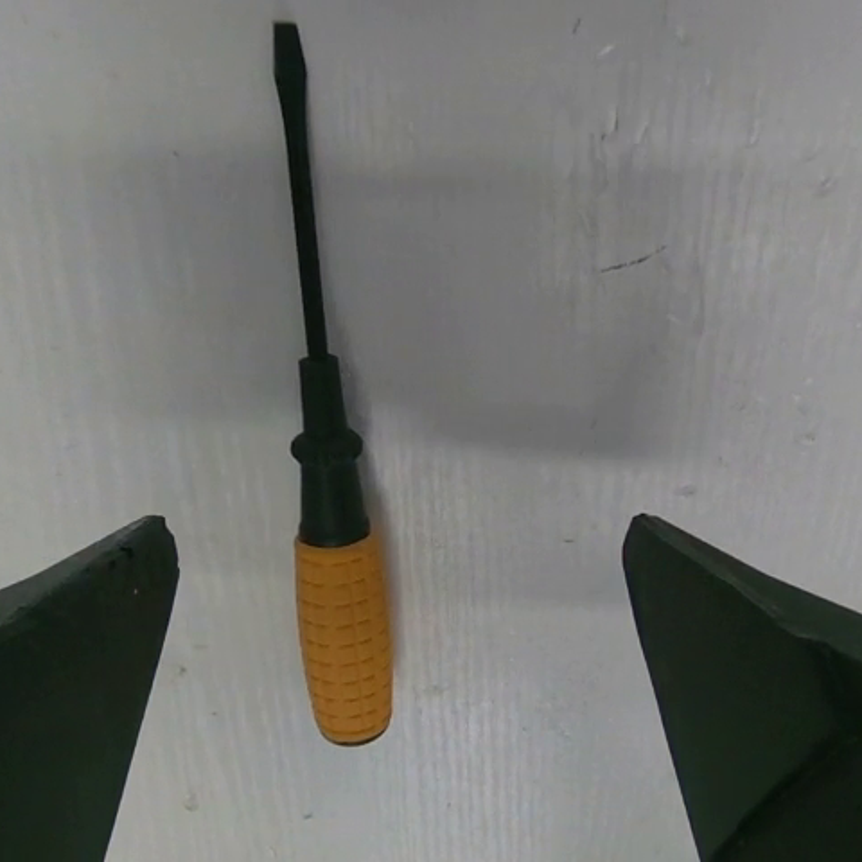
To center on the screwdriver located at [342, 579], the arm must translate left.
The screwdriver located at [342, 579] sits 0.17 meters from the camera.
